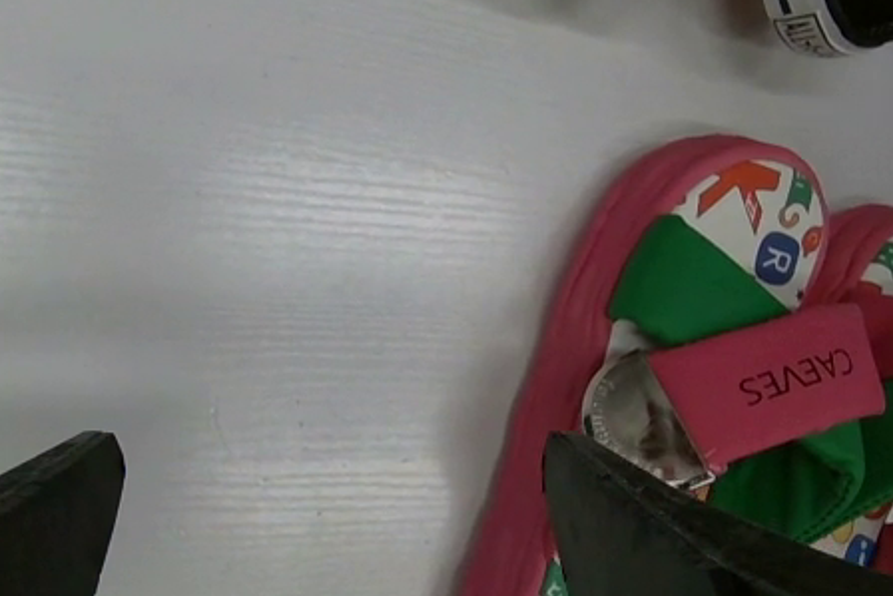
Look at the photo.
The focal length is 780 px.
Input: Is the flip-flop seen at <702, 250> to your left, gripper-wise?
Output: No.
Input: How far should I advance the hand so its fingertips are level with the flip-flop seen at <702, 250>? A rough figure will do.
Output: Still 0.13 m.
